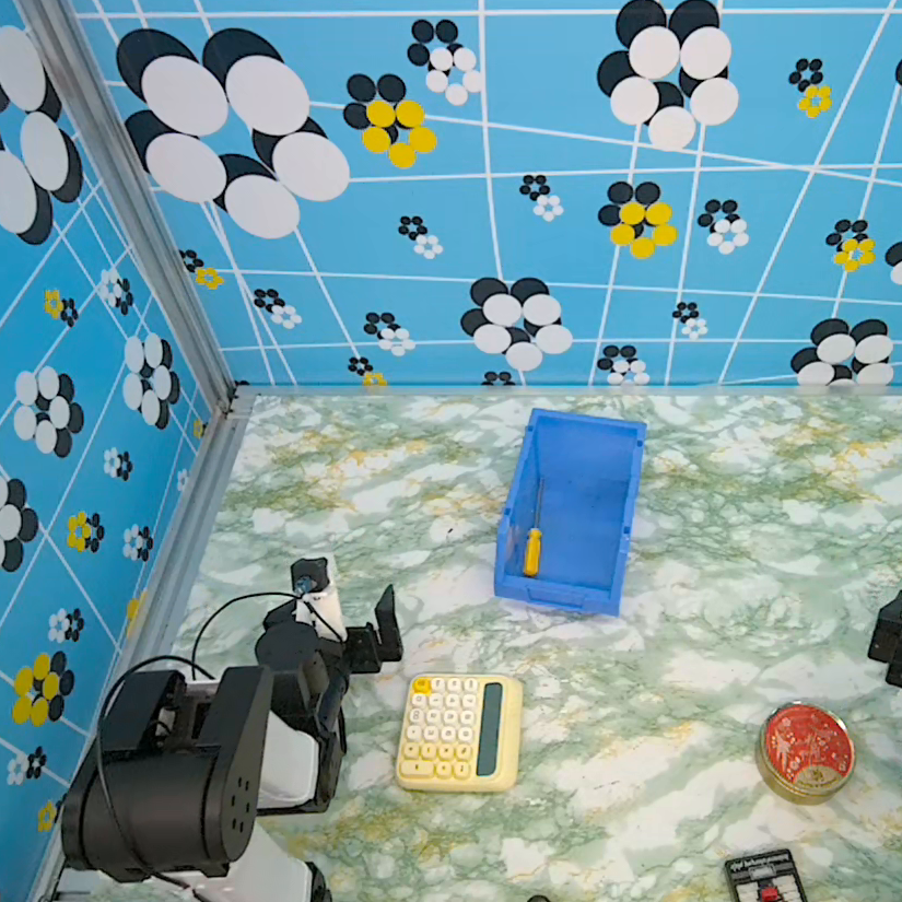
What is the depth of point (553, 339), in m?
1.203
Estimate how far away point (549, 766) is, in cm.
87.3
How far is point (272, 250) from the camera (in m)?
1.081
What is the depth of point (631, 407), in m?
1.211
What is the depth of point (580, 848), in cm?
81.9
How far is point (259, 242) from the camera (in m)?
1.056
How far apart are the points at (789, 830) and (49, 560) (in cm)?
83.8
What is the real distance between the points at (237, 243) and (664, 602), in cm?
72.7
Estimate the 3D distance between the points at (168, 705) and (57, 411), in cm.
49.1
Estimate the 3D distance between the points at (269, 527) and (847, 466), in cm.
80.1
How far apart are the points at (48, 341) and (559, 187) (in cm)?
61.2
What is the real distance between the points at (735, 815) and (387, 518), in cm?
56.2
